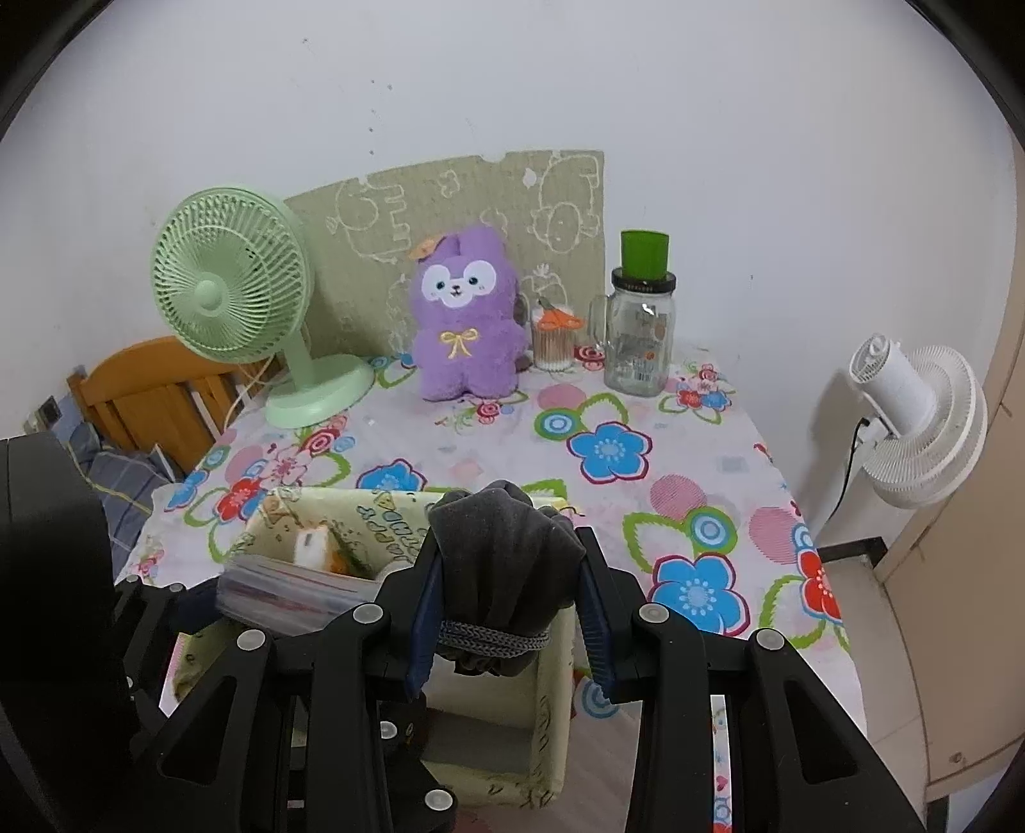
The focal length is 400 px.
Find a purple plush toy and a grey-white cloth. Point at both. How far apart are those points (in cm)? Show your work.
Purple plush toy: pixel (467, 345), depth ≈ 43.8 cm
Grey-white cloth: pixel (510, 556), depth ≈ 10.4 cm
Offset across the image ≈ 14.5 cm
Depth offset = 43.8 - 10.4 = 33.4 cm
Total distance = √(offset across the image² + depth offset²) = √(14.5² + 33.4²) = 36.4 cm
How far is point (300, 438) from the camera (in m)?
0.45
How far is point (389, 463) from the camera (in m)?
0.40
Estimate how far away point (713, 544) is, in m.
0.28
